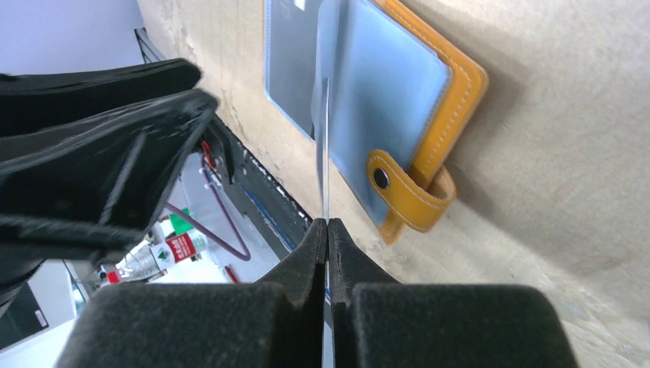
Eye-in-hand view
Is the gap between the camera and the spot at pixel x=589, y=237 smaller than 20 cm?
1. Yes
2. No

1.

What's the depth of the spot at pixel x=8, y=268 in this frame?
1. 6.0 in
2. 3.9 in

1.

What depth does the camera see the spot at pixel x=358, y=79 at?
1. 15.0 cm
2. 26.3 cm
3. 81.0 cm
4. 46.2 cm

1.

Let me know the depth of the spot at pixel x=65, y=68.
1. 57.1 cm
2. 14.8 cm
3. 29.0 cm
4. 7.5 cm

1.

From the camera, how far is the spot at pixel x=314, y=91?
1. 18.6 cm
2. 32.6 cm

1.

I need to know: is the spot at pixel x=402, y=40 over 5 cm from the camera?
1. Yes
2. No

1.

